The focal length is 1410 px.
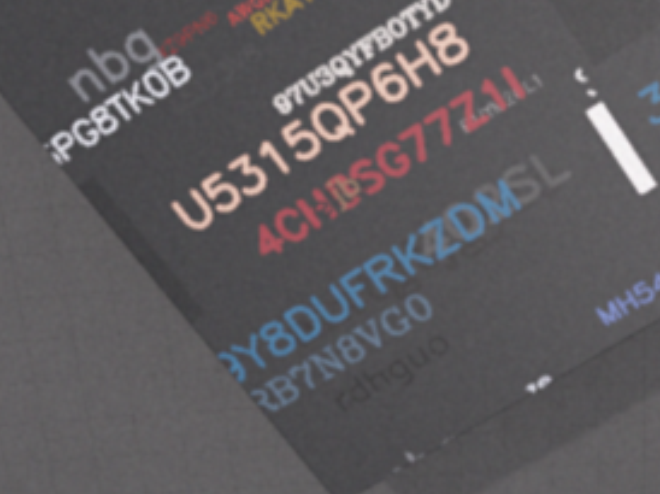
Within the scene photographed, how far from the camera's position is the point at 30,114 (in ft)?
1.091

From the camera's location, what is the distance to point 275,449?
40.5cm

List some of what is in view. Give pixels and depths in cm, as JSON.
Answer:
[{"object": "box", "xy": [461, 44], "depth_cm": 32.4}]

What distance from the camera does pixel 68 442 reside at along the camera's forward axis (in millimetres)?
405

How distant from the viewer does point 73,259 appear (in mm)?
381

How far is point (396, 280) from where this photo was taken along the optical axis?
13.74 inches
